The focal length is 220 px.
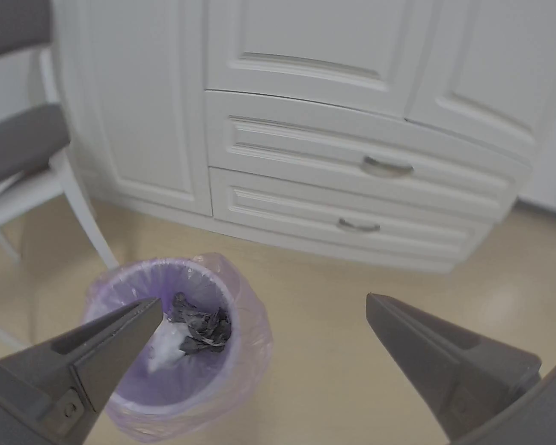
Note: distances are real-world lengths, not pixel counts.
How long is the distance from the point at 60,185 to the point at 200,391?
0.365m

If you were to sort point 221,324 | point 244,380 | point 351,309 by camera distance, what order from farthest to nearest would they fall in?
point 351,309 → point 221,324 → point 244,380

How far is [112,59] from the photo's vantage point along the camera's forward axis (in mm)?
341

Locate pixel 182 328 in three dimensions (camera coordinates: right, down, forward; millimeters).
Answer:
(-148, 173, 324)

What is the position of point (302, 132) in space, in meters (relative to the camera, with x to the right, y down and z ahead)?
(0.050, -0.176, 0.415)

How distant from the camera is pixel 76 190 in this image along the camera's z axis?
0.929ft

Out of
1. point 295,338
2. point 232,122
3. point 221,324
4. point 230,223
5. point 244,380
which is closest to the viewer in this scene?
point 244,380

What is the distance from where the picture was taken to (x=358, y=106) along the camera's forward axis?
0.364 meters

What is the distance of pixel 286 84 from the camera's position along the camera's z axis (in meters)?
0.355

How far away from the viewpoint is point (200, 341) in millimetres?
303

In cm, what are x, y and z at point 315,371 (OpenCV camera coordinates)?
(8.8, 33.5, 45.8)

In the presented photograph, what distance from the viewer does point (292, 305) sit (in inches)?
22.42

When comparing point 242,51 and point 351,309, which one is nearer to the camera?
point 242,51

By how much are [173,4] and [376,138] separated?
471 mm

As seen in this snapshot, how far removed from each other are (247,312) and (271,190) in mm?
306

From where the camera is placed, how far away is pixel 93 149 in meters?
0.541

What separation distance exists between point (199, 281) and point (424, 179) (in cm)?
49.1

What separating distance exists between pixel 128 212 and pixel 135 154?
290 mm

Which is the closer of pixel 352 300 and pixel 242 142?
pixel 242 142

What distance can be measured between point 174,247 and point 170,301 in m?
0.314

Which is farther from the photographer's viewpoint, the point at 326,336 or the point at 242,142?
the point at 326,336

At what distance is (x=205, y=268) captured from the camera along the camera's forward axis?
13.50 inches

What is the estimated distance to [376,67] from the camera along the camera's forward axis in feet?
1.017
